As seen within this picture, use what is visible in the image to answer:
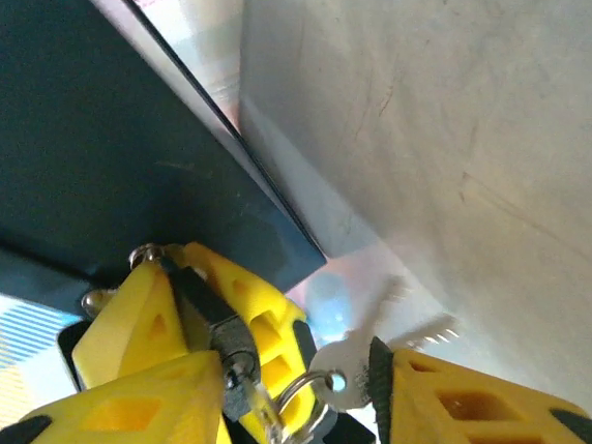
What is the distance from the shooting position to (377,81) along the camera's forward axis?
3.36 inches

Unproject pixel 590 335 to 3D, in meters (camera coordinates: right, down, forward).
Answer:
(0.047, 0.018, 0.065)

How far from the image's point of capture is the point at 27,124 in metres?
0.080

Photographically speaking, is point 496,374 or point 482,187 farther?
point 496,374

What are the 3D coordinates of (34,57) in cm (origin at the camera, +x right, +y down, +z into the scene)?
(-4.9, -3.1, 7.5)

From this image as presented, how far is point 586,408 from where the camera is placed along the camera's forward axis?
7.4 centimetres

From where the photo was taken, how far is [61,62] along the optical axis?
78 millimetres

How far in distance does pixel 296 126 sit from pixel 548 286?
10.3 cm

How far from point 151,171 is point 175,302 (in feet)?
0.111

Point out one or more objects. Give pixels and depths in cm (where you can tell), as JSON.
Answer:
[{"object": "key", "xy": [344, 365], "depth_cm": 10.1}, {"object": "padlock", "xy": [209, 320], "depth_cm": 9.1}, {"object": "small ring", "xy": [299, 400]}]

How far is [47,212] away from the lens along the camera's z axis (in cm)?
9.2

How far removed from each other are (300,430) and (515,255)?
0.251 feet

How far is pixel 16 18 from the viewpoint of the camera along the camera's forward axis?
0.070 meters

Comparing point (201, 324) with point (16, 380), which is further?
point (16, 380)

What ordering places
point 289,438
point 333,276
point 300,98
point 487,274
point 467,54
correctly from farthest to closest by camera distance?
point 333,276, point 300,98, point 289,438, point 487,274, point 467,54

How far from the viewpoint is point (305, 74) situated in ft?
0.392

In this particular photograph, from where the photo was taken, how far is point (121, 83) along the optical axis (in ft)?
0.284

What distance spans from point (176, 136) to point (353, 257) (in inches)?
3.53
